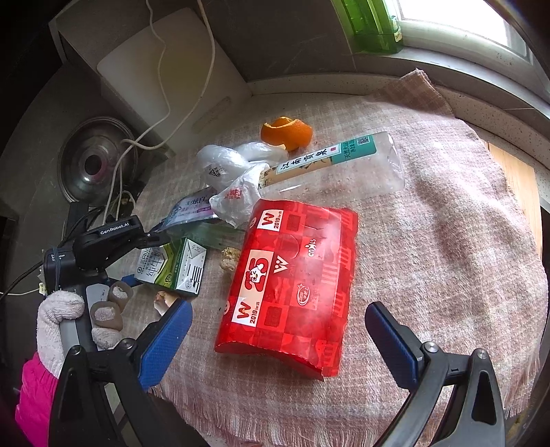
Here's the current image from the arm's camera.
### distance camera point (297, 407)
13.8 cm

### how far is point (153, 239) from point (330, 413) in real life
27.2 cm

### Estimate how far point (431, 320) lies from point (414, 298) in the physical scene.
2.5 cm

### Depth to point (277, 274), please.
14.7 cm

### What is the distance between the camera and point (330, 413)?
12.5 cm

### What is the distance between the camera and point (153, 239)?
23.8 cm

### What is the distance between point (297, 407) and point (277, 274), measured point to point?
12.1 cm

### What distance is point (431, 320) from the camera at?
12.9 cm

